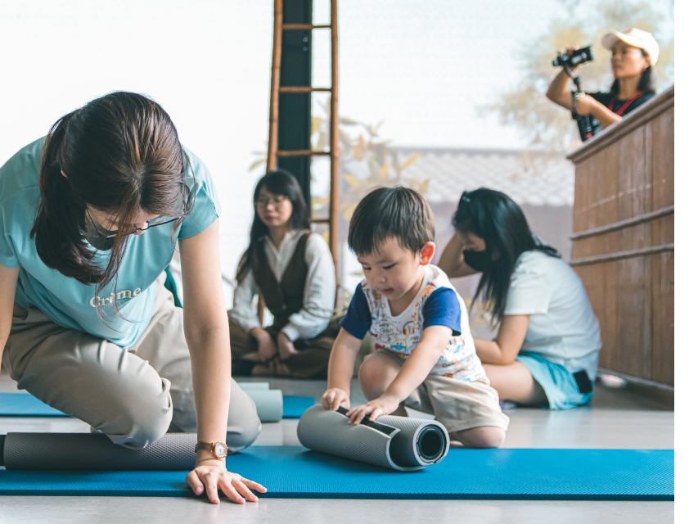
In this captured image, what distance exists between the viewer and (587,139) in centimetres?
333

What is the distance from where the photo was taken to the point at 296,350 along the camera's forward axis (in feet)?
10.5

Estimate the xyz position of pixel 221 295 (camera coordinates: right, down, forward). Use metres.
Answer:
(-0.22, 0.06, 1.19)

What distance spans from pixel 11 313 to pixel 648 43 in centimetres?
290

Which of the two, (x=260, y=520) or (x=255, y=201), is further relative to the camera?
(x=255, y=201)

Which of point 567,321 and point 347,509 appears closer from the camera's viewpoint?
point 347,509

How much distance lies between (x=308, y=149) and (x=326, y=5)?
0.79 m

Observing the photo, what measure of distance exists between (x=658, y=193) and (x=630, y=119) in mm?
345

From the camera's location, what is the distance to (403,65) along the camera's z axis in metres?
3.89

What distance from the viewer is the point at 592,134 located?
11.0ft

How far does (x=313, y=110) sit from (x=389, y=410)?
2.76 m

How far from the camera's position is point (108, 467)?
4.29ft

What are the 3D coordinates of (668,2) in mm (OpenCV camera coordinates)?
(1717, -1402, 4011)

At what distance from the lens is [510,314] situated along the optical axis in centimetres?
239

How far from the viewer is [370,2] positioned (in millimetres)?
3874

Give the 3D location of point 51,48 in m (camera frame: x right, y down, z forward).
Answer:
(-1.66, -1.19, 3.82)

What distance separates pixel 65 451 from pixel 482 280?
156 centimetres

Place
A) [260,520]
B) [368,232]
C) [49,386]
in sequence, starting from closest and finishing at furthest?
1. [260,520]
2. [49,386]
3. [368,232]

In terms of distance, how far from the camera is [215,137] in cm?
386

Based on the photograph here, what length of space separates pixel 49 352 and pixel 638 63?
2810 millimetres

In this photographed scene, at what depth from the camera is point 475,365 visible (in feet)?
5.78

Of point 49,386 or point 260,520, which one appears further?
point 49,386

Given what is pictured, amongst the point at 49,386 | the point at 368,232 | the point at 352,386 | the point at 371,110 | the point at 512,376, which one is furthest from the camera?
the point at 371,110
